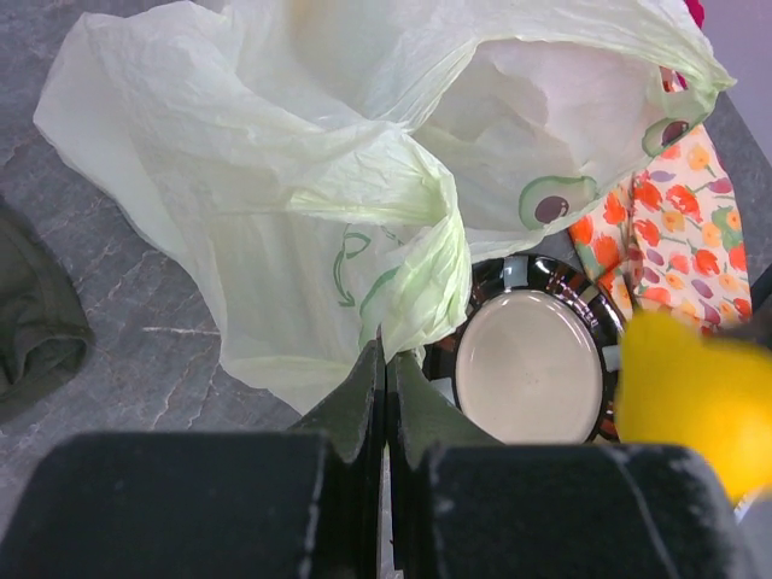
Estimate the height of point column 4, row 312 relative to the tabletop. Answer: It's 20mm up.
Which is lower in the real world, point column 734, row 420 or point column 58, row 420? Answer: It's point column 58, row 420.
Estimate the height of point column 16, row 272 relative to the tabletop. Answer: It's 25mm up.
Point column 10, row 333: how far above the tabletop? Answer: Its height is 17mm.
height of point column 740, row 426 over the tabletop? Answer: It's 251mm up.
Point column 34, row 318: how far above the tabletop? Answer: It's 17mm up.
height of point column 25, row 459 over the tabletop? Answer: It's 0mm up.
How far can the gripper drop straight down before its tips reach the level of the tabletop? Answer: The drop is 233mm.
